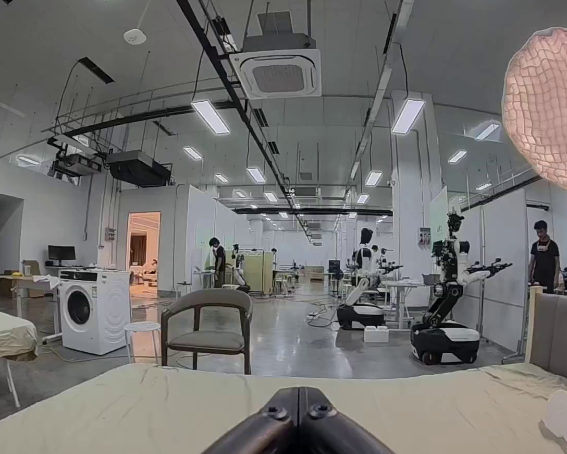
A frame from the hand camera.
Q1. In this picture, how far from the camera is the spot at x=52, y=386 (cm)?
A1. Depth: 158.9 centimeters.

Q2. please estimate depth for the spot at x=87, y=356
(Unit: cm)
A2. 234.8 centimeters or so.

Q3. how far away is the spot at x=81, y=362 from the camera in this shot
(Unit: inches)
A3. Approximately 85.2 inches.

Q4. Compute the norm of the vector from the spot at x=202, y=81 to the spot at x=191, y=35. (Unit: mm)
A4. ~1306 millimeters

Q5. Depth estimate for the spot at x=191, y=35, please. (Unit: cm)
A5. Around 487.4 centimeters.

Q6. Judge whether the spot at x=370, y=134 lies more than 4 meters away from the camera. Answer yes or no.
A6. yes

